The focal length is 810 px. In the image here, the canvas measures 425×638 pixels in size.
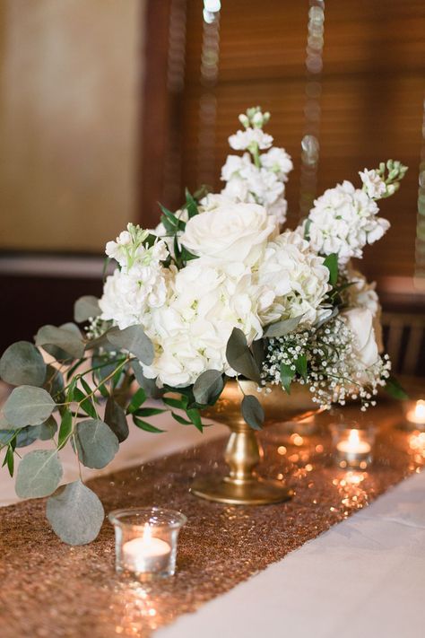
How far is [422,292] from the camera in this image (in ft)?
11.1

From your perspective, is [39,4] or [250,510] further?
[39,4]

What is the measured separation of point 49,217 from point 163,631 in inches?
142

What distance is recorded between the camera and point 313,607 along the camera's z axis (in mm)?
849

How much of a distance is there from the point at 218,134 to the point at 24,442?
2.88 metres

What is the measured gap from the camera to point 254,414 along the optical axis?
1.13 m

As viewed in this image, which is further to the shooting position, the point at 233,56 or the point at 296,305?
the point at 233,56

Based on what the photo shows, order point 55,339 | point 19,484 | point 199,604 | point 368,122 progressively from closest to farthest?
point 199,604 → point 19,484 → point 55,339 → point 368,122

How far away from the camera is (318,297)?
1135 millimetres

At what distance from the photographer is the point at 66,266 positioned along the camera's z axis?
4074mm

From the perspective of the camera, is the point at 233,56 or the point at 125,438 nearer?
the point at 125,438

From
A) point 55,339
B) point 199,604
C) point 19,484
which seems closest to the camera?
point 199,604

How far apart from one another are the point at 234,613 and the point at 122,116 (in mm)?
3410

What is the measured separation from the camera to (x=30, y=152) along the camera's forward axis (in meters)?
4.24

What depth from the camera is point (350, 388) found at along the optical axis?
48.0 inches

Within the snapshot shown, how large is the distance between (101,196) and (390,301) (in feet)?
5.10

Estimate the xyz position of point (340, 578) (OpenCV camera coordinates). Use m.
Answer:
(0.15, 0.30, 0.94)

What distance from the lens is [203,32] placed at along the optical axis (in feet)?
12.4

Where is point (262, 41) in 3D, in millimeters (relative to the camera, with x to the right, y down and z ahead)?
(228, -1267, 3693)

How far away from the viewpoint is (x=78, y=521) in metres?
1.00

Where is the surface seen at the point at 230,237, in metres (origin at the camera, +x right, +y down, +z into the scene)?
(0.03, -0.11, 1.10)

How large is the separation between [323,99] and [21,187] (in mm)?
1662

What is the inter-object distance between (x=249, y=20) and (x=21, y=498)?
10.1 ft
